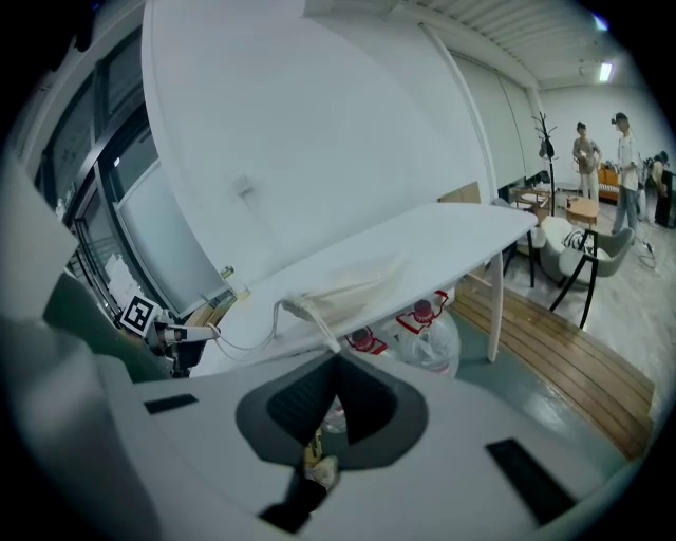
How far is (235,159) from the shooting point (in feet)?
2.076

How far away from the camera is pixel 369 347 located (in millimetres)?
520

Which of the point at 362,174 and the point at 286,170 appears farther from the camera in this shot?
the point at 362,174

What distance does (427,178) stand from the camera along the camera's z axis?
0.925m

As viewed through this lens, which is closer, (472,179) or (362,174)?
(362,174)

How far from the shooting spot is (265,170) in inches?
27.51

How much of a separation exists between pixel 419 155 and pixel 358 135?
0.444 meters

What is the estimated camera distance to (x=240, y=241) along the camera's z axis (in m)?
0.784

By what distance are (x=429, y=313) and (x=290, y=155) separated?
3.157 feet

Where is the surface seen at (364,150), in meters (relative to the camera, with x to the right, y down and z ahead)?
(0.144, -0.692, 0.779)

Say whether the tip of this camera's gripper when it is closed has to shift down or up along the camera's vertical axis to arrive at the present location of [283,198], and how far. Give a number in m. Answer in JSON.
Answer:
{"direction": "up", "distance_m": 0.439}

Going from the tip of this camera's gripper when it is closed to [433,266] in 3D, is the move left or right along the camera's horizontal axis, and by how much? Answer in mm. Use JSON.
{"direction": "right", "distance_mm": 214}

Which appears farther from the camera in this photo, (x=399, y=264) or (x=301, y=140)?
(x=301, y=140)

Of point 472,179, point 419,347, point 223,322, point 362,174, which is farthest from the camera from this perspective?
point 472,179

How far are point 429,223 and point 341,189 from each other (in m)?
0.512

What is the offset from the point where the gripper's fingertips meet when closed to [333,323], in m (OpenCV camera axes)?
(-0.005, 0.046, 0.185)

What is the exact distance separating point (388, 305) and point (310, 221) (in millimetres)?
701

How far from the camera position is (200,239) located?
0.712m

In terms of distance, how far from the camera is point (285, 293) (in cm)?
54.4

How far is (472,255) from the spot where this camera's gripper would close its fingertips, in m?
0.361

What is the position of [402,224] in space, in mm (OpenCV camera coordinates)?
(278, -206, 659)

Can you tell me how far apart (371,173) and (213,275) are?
1.384 meters

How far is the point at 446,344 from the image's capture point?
482 mm

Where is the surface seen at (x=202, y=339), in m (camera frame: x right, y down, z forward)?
(-0.262, 0.130, 0.235)

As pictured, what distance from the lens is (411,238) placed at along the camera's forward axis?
50.1cm

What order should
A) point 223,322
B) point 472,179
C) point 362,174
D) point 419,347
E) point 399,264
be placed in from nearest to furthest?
point 399,264 < point 419,347 < point 223,322 < point 362,174 < point 472,179

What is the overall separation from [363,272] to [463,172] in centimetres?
135.4
